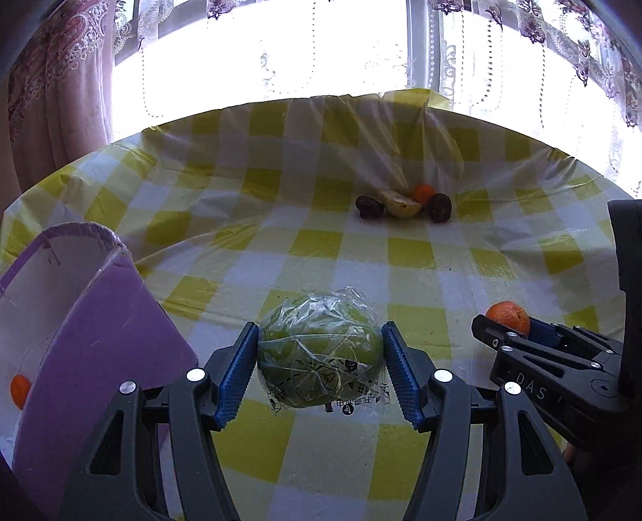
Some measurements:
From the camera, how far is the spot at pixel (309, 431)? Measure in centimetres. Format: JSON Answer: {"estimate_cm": 13.8}
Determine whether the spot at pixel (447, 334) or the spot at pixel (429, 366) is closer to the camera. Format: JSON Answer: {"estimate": "spot at pixel (429, 366)"}
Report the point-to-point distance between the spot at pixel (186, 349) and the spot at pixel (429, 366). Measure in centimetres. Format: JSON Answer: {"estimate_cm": 16.1}
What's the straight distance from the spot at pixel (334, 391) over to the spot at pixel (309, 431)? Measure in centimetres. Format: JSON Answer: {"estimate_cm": 8.1}
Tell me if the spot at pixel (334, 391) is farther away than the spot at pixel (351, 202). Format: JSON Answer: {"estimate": false}
